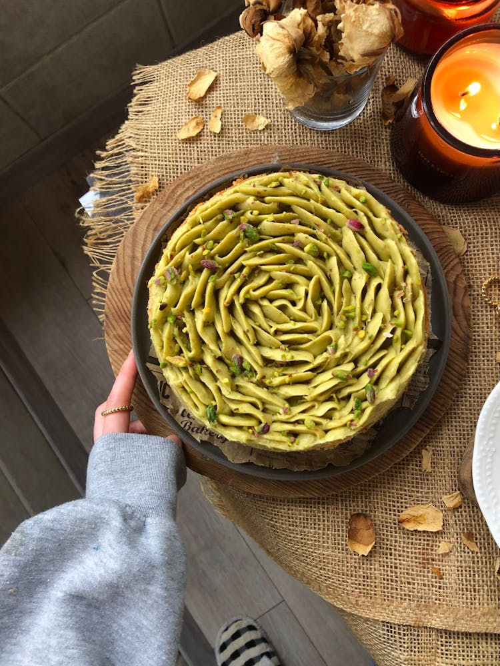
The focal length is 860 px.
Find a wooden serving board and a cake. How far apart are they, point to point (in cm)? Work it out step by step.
Wooden serving board: pixel (230, 166), depth ≈ 66.2 cm
Cake: pixel (288, 310), depth ≈ 58.1 cm
Offset in the image plane ≈ 12.0 cm
Depth offset = 66.2 - 58.1 = 8.1 cm
Straight-line distance = √(offset in the image plane² + depth offset²) = √(12.0² + 8.1²) = 14.5 cm
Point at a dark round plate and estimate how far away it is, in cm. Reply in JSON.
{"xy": [390, 424], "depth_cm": 61.9}
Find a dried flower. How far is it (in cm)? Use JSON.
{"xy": [293, 55], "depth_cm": 54.5}
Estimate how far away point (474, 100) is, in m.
0.604
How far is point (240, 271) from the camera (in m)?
0.584
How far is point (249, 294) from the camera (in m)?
0.580
